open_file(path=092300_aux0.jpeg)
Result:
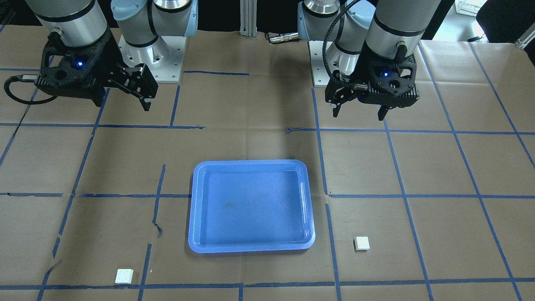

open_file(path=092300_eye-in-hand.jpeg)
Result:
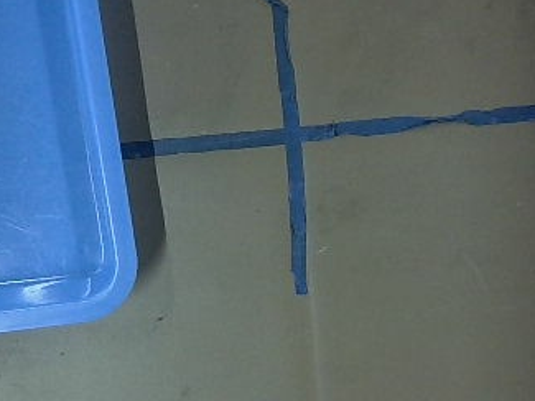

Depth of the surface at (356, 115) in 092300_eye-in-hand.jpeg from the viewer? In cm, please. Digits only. 46.9
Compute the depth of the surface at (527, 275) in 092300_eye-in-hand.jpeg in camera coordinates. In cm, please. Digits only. 48.7
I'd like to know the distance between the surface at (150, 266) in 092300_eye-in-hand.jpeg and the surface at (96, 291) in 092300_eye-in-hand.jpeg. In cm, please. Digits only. 4.1
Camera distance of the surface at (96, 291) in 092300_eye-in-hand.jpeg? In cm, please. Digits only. 45.6
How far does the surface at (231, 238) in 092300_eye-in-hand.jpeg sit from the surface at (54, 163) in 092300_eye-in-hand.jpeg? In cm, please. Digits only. 11.8
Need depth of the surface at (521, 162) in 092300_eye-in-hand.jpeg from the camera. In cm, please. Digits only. 47.6
